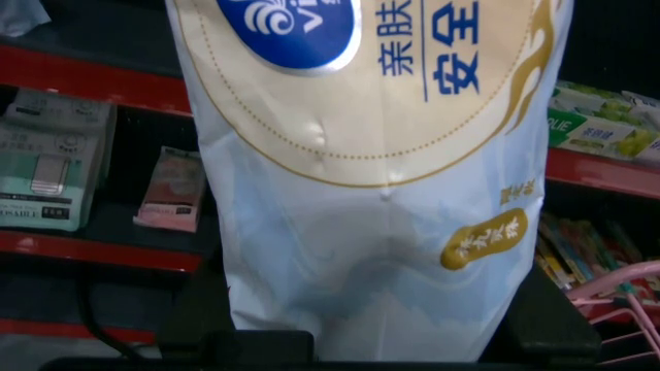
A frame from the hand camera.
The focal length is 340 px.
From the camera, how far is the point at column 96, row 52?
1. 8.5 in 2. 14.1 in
2. 14.1 in
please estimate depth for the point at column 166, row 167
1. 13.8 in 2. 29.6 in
2. 29.6 in
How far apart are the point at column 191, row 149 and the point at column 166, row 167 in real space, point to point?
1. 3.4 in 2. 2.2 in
1. 3.4 in
